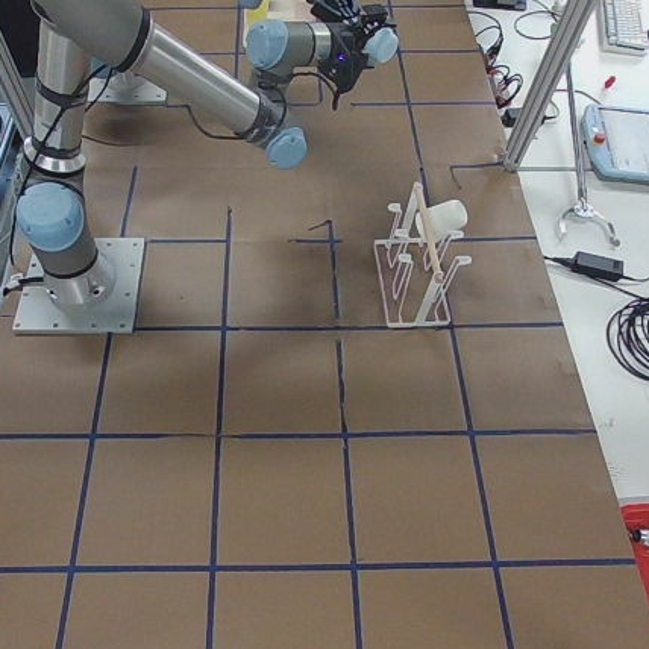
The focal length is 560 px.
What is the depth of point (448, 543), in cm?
95.9
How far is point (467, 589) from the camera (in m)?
0.924
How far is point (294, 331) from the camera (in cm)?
117.8
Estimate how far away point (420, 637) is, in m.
0.890
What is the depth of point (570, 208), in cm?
142.6
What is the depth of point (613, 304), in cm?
129.2
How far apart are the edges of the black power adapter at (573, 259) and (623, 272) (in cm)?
11.8
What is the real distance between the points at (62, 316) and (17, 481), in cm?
35.3
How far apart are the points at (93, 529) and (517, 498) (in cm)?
75.3
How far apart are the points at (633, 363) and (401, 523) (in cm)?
66.7
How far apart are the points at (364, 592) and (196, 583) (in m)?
0.280
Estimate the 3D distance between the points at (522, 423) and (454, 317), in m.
0.257
